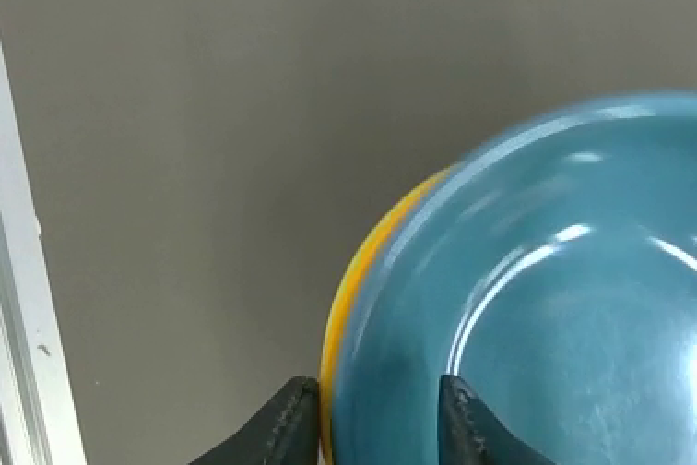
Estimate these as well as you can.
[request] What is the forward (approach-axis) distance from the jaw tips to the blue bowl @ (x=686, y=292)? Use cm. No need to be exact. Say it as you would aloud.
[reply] Two centimetres
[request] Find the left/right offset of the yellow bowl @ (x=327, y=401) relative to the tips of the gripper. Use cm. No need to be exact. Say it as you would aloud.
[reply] Left by one centimetre
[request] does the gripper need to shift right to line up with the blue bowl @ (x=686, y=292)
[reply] Yes
